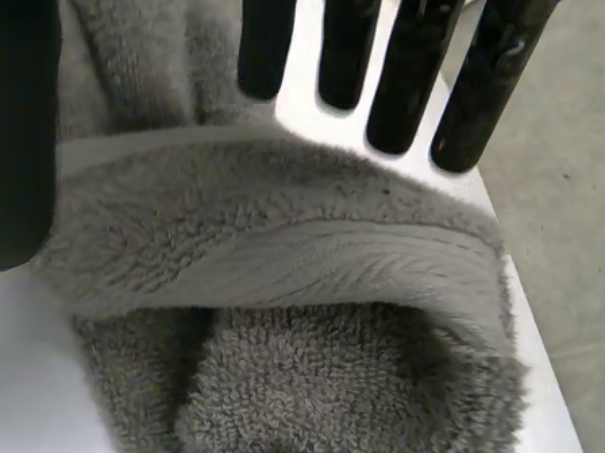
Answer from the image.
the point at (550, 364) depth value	64.3 centimeters.
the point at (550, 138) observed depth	74.1 centimeters.
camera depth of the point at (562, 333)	65.2 centimeters.
